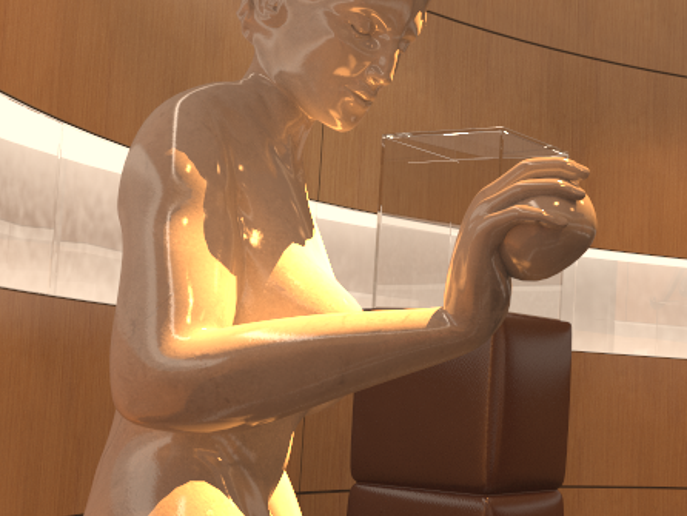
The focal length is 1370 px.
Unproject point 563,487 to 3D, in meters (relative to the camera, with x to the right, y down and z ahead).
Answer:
(0.83, 0.87, 5.13)

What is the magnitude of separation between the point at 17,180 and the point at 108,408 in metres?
0.72

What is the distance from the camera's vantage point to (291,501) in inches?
63.7

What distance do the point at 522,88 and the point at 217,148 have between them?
3901 mm

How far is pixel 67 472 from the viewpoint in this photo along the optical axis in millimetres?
3299

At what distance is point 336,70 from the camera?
4.72ft

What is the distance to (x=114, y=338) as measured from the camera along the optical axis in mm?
1247

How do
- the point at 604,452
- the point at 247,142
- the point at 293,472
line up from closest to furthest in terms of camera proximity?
the point at 247,142, the point at 293,472, the point at 604,452

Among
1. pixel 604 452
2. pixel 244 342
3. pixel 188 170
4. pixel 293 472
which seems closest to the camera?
pixel 244 342

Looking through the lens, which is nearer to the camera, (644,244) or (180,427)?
(180,427)

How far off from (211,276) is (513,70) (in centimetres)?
395

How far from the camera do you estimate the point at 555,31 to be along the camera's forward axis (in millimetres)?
5201

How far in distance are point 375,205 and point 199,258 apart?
334 centimetres

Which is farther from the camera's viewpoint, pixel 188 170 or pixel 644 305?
pixel 644 305

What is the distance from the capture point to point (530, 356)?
372 cm

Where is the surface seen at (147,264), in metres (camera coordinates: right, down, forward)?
(-0.18, 0.01, 1.25)

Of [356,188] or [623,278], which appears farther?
[623,278]

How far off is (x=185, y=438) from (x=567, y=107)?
4.12m

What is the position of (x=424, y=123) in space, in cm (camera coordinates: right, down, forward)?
(28, -47, 477)

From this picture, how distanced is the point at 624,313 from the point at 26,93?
2.95 metres

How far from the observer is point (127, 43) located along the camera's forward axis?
3.51 m

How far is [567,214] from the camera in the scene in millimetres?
1150

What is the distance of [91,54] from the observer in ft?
11.0
